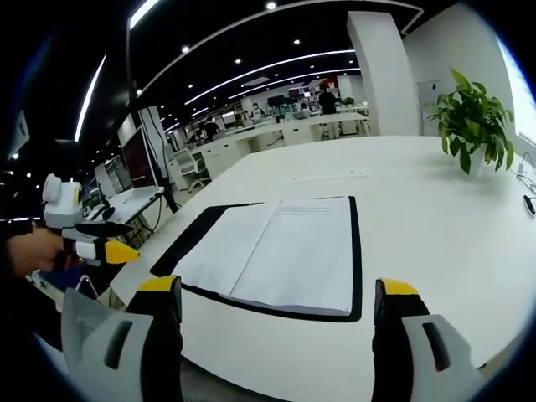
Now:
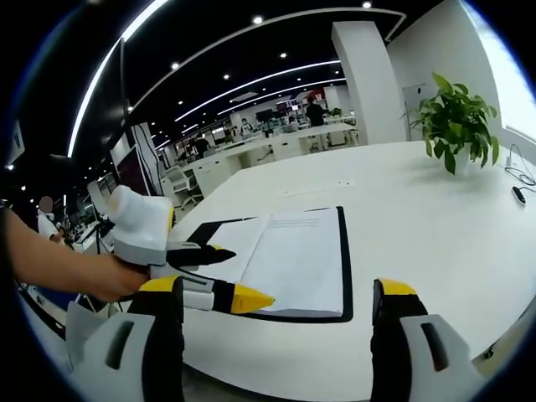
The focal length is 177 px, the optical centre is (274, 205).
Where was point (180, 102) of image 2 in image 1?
[190, 86]
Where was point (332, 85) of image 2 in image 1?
[346, 75]
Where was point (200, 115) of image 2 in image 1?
[210, 98]
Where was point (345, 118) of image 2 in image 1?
[358, 108]
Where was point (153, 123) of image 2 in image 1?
[162, 106]
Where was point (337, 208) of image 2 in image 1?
[349, 197]
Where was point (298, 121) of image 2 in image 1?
[310, 108]
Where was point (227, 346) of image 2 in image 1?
[226, 339]
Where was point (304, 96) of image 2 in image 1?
[317, 84]
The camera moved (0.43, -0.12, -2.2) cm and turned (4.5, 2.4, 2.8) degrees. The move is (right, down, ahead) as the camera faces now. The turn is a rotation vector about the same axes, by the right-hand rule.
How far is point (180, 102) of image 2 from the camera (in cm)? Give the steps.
Match in image 1: (190, 86)
Lens distortion: too large to triangulate
Depth: about 397.5 cm
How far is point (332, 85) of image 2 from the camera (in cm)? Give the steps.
Match in image 1: (346, 75)
Lens distortion: too large to triangulate
Depth: about 517.1 cm
